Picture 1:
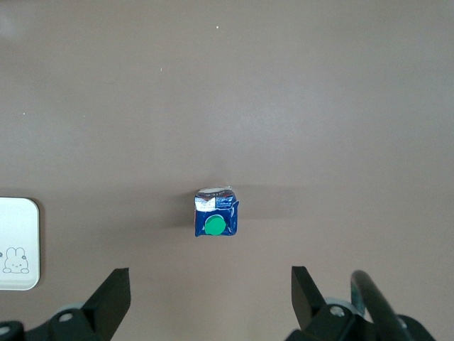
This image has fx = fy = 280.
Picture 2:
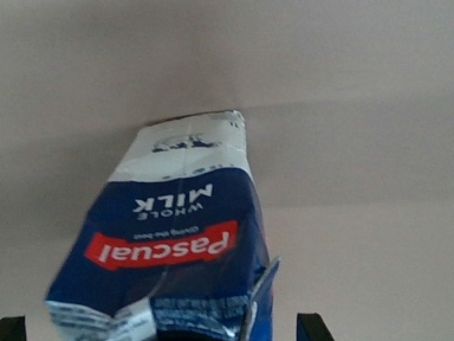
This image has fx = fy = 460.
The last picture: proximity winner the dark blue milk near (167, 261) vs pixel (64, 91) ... dark blue milk near (167, 261)
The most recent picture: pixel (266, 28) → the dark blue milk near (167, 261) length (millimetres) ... 185
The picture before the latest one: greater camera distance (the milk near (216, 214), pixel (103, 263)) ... pixel (103, 263)
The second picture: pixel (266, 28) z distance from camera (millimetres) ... 288
